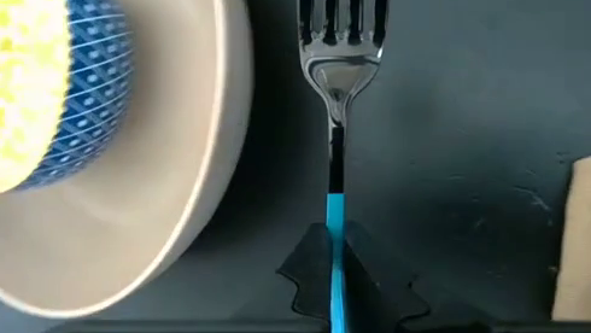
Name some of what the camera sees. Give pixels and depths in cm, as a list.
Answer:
- blue-handled fork (339, 62): 9.9 cm

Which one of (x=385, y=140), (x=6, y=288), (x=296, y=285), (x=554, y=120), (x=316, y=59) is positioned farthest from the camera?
(x=6, y=288)

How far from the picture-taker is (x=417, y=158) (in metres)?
0.152

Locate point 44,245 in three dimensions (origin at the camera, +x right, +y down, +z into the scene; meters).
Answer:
(-0.129, 0.040, 0.198)

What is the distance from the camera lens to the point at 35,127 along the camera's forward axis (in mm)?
157

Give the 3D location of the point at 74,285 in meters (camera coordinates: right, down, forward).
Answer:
(-0.103, 0.055, 0.179)

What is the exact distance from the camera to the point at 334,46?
0.325 ft

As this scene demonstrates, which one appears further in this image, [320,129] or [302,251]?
[320,129]

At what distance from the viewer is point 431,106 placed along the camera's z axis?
0.149 metres

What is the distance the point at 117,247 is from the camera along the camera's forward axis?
0.191 metres

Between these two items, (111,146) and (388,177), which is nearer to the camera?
(388,177)

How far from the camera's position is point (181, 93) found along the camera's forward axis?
19.1 centimetres

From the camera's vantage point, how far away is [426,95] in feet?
0.491

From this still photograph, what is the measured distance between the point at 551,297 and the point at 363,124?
0.302 ft

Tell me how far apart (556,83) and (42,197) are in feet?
0.807

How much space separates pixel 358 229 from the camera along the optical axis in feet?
0.322

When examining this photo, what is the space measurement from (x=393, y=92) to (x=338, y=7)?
0.064 m

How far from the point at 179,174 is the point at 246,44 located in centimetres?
8.0
